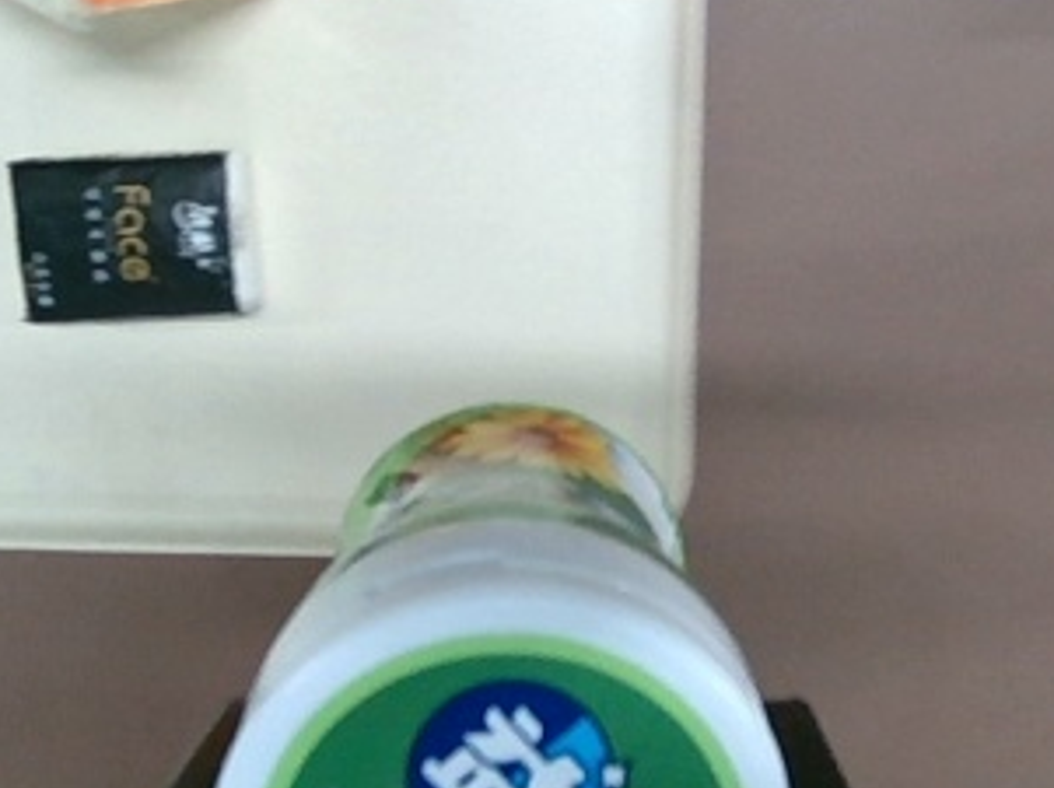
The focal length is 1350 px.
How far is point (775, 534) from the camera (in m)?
0.485
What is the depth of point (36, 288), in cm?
43.9
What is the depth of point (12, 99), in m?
0.456
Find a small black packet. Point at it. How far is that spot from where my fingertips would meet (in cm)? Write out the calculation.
Where the fingertips would meet: at (529, 749), depth ≈ 15.5 cm
Small black packet: at (127, 232), depth ≈ 43.4 cm
Ahead = object depth - fingertip depth = 43.4 - 15.5 = 27.9 cm
Right of the fingertips ≈ -14.7 cm
Down from the fingertips ≈ -7.0 cm
Straight-line distance = √(ahead² + right² + down²) = √(27.9² + (-14.7)² + (-7.0)²) = 32.3 cm
